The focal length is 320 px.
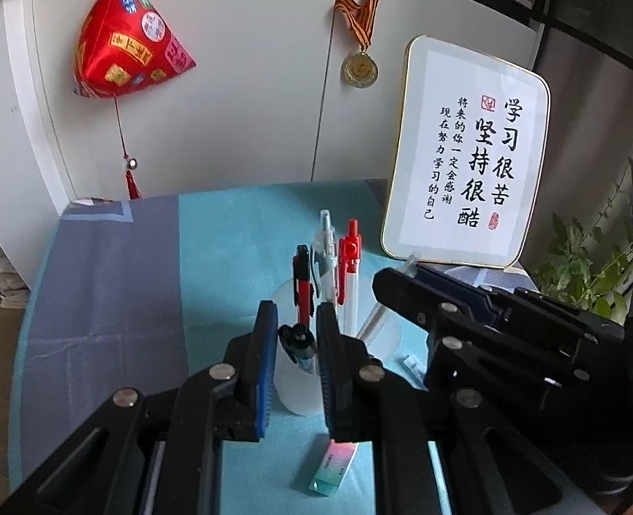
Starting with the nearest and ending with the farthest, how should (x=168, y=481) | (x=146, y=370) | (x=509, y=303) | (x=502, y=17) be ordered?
(x=168, y=481)
(x=509, y=303)
(x=146, y=370)
(x=502, y=17)

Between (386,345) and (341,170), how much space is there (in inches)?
21.22

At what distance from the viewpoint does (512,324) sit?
132mm

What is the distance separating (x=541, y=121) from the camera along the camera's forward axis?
10.85 inches

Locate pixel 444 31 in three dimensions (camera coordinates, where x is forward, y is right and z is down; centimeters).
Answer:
(45.8, 25.4, -42.4)

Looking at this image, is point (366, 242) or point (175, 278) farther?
point (366, 242)

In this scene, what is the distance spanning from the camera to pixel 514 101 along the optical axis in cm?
26.9

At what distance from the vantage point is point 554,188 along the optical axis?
0.626 m

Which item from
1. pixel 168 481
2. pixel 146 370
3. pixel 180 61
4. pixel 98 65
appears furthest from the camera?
pixel 180 61

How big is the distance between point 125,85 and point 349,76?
0.372 m

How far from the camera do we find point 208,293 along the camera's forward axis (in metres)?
0.278

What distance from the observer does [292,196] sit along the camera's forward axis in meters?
0.389

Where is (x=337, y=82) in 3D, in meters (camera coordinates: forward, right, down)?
(0.504, 0.042, -0.310)

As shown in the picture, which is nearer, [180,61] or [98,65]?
[98,65]

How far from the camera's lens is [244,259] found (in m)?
0.311

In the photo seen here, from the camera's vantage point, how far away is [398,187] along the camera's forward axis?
1.004 ft

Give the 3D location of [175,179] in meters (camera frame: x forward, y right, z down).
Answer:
(0.561, -0.274, -0.149)

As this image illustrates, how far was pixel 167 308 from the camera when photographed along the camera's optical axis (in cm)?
25.9

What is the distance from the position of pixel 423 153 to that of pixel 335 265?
0.183 meters

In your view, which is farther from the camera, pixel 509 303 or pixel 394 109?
pixel 394 109

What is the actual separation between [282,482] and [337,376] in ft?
0.541

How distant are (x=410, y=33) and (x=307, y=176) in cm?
36.0

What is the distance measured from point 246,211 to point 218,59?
0.909 ft
